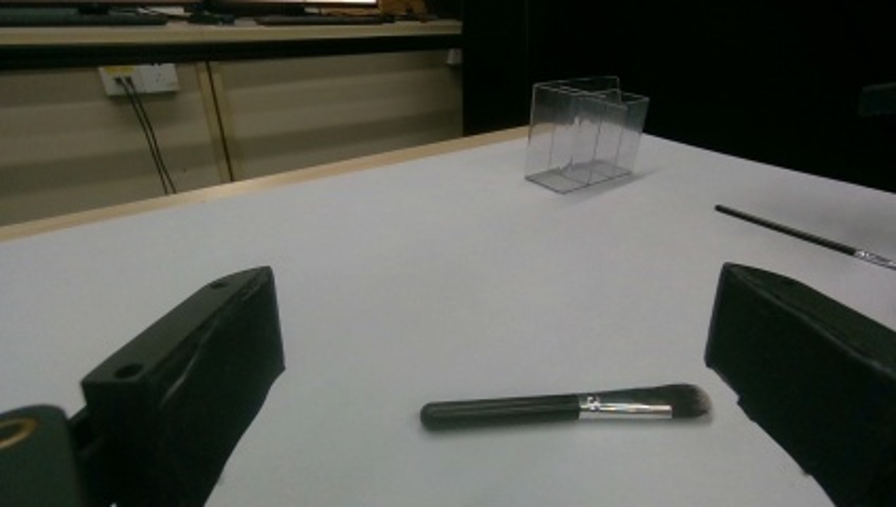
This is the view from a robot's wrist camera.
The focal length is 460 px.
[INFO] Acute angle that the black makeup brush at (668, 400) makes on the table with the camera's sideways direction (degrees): 4°
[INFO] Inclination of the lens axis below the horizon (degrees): 30°
